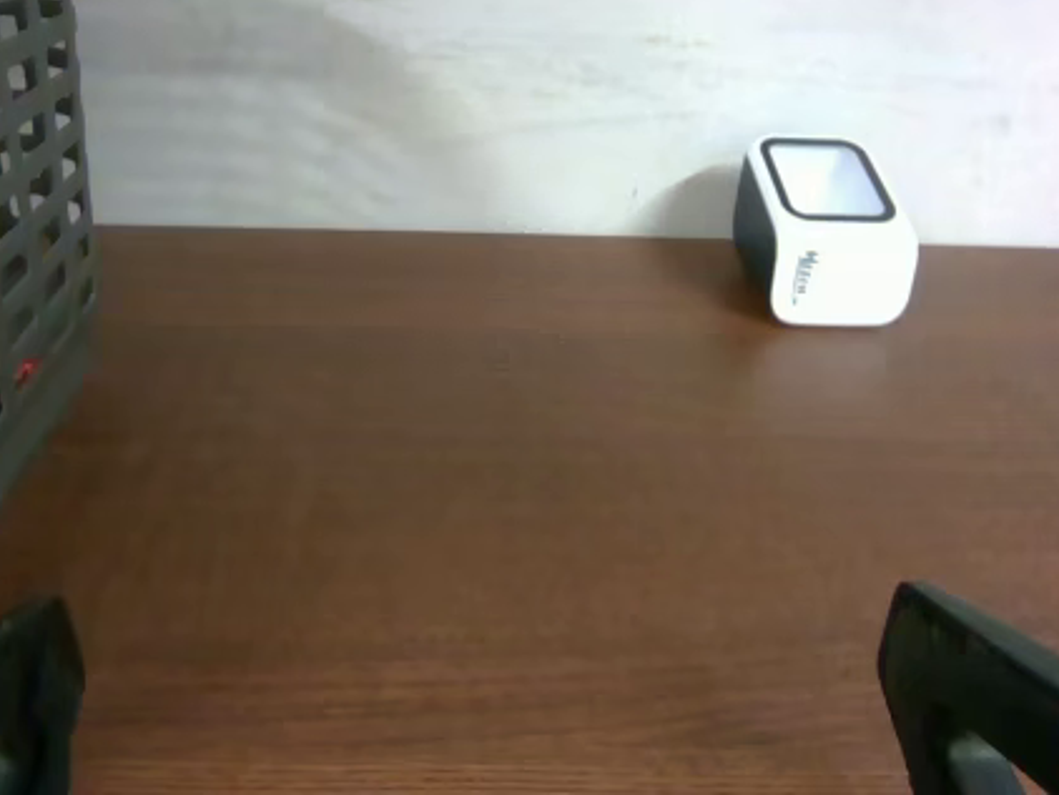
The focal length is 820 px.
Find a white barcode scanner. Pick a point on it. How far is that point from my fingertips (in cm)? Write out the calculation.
Where the fingertips would meet: at (479, 634), depth ≈ 9.5 cm
White barcode scanner: at (826, 242), depth ≈ 49.8 cm
Forward = object depth - fingertip depth = 49.8 - 9.5 = 40.3 cm
Right of the fingertips ≈ 20.9 cm
Down from the fingertips ≈ -9.8 cm
Total distance = √(forward² + right² + down²) = √(40.3² + 20.9² + (-9.8)²) = 46.4 cm
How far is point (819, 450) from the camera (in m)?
0.41
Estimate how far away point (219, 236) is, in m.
0.61
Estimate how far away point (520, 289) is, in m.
0.55
